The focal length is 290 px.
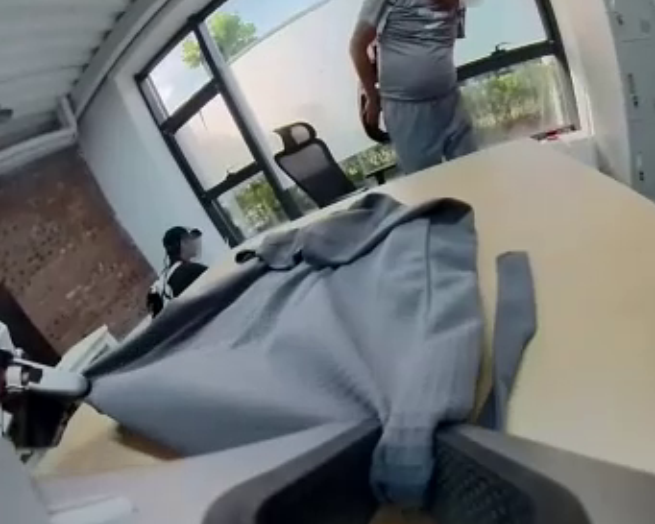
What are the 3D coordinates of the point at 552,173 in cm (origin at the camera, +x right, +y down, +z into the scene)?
(30.4, -13.3, 31.6)

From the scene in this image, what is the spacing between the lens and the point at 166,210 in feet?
9.842

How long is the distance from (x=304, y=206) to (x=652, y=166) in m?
2.709

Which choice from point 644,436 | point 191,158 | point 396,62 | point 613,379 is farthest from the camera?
point 191,158

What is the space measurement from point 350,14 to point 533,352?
8.411 feet

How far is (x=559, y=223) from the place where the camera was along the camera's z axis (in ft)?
0.711

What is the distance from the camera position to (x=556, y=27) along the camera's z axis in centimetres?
127.3

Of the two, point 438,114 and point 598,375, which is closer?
point 598,375

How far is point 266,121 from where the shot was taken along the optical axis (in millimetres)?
2490

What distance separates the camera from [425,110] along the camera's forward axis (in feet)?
3.849

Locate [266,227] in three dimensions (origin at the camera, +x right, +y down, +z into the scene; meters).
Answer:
(-0.639, -0.356, 3.070)

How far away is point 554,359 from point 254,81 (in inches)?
112.22

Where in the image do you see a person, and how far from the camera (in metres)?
(417, 27), 1.001 metres

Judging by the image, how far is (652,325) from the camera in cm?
9.3

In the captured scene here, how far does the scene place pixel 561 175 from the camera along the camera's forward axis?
0.974ft

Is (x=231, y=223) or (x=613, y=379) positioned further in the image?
(x=231, y=223)

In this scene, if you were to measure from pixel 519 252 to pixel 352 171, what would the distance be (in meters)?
2.407

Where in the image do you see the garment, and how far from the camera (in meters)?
[511,304], 0.160 meters

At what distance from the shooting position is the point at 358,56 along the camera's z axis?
3.949 feet
